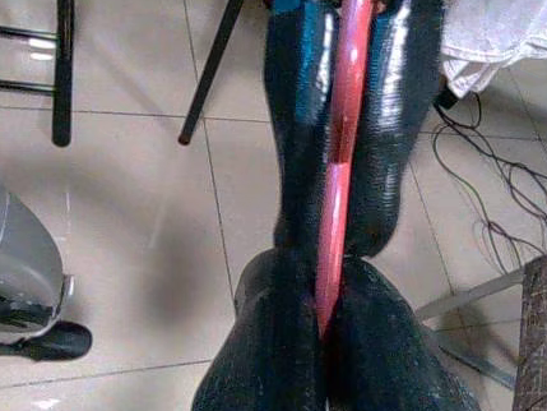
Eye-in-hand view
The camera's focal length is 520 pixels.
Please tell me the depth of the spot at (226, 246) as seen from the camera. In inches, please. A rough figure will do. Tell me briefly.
Depth: 39 inches.

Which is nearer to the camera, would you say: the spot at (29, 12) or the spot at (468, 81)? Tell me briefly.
Going with the spot at (468, 81).

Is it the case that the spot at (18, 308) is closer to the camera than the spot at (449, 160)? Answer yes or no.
Yes.

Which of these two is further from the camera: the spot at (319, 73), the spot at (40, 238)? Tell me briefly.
The spot at (40, 238) is more distant.

